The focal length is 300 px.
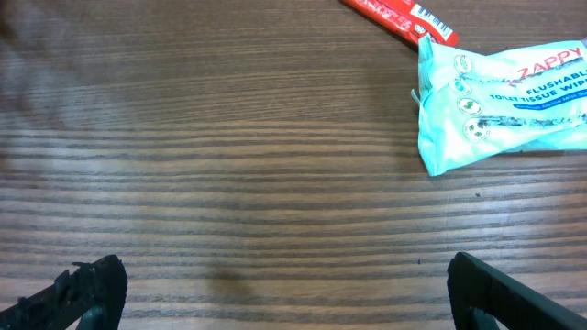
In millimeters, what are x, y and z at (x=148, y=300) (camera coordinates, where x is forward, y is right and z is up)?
(152, -76, -69)

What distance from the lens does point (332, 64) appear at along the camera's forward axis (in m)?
0.200

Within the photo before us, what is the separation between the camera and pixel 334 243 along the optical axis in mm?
170

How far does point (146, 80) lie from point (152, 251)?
0.104m

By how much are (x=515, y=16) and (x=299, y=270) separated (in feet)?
0.819

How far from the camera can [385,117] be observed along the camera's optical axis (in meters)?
0.194

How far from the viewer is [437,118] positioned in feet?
0.559

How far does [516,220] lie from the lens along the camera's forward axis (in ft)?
0.605

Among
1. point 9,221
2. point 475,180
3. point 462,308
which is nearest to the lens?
point 462,308

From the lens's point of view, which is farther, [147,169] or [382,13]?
[382,13]

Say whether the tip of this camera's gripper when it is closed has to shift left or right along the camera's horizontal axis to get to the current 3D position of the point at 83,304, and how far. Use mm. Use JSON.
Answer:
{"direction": "left", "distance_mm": 51}

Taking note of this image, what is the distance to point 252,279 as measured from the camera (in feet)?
0.527

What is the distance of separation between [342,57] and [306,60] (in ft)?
0.082

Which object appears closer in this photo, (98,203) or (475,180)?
(98,203)

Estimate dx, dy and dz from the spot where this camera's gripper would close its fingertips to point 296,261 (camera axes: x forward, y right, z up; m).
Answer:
(0.070, 0.002, -0.020)

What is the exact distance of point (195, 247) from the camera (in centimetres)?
16.2

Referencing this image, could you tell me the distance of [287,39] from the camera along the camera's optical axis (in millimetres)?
202

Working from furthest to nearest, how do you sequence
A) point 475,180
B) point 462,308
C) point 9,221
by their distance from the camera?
point 475,180 > point 9,221 > point 462,308

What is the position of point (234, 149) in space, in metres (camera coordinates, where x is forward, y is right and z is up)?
(0.178, -0.036, 0.009)

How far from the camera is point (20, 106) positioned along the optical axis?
172 millimetres

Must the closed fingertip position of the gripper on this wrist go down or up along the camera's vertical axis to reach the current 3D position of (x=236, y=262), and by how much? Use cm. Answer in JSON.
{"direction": "down", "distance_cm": 1.9}

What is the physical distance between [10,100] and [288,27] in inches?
6.88

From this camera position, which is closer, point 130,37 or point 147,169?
point 147,169

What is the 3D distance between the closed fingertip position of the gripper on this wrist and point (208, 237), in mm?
83

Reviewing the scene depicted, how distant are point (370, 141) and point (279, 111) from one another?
0.198 feet

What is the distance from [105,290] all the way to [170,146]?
0.355 feet

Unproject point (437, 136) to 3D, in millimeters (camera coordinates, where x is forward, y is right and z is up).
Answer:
(171, 82, 17)
